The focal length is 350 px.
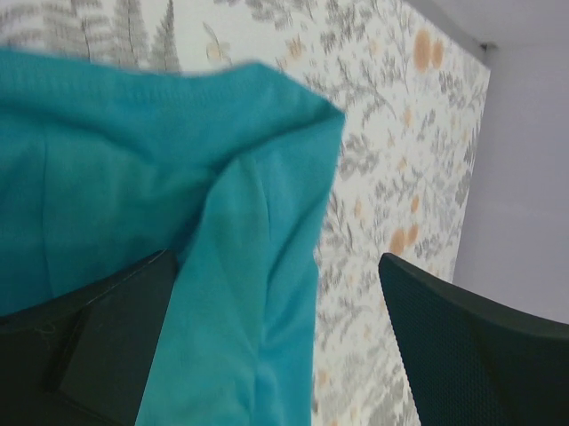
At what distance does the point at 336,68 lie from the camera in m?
0.250

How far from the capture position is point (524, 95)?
0.519m

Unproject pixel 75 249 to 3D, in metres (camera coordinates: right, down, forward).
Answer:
(-0.079, 0.013, 0.135)

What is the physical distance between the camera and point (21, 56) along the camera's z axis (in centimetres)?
11.9

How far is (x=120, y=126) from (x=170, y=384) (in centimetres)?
11.8

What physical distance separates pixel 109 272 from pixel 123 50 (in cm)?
9.3

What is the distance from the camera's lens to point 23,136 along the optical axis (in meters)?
0.119

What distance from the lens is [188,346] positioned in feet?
0.544

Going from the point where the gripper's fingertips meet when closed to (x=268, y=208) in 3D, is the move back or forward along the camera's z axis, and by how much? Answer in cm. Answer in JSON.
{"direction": "forward", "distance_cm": 4.4}

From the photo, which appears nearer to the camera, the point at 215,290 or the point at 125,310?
the point at 125,310

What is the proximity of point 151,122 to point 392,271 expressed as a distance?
119 mm

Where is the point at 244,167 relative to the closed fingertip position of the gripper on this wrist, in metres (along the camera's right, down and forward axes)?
(-0.015, -0.042, 0.025)

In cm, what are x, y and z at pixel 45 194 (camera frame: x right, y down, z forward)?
(-8.5, -0.8, 12.6)

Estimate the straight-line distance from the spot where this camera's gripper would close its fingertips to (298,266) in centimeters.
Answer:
7.9

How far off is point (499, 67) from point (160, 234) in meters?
0.599

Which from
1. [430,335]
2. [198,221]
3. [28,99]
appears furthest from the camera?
[198,221]

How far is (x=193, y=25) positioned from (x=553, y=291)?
613 millimetres

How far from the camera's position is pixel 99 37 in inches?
5.40

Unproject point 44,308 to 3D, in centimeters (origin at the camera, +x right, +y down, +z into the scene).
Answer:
(-5.7, 2.3, 8.4)

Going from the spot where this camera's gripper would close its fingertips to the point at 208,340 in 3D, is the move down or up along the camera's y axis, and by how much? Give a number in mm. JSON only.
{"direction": "down", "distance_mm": 44}

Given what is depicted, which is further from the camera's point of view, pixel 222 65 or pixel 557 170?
pixel 557 170

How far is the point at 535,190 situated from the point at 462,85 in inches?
8.46

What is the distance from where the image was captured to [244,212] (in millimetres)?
176

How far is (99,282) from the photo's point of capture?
0.341ft

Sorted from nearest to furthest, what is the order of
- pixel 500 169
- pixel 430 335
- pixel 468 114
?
pixel 430 335
pixel 468 114
pixel 500 169

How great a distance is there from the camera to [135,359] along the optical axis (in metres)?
0.111

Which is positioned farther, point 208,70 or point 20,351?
point 208,70
